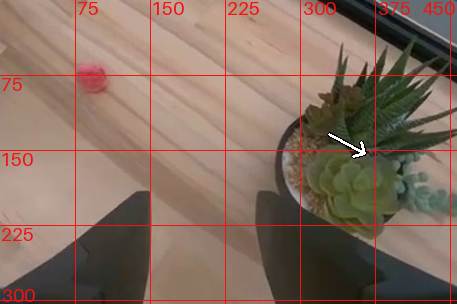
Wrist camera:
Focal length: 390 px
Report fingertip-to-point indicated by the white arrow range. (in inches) 8.6
